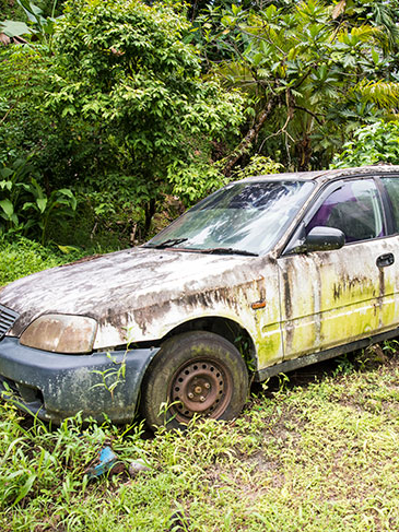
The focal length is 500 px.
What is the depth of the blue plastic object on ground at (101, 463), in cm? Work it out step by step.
Edge pixels: (111, 447), (90, 479)
True size ≈ 19.5 cm
Apparent size = √((111 − 90)² + (479 − 447)²) = 38 px
Distance from the camera = focal length × true size ÷ apparent size = 500 × 19.5 ÷ 38 = 256.6 cm
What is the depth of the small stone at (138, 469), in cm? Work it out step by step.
Edge pixels: (128, 472), (147, 464)
True size ≈ 10.8 cm
Apparent size = √((147 − 128)² + (472 − 464)²) = 21 px
Distance from the camera = focal length × true size ÷ apparent size = 500 × 10.8 ÷ 21 = 257.1 cm
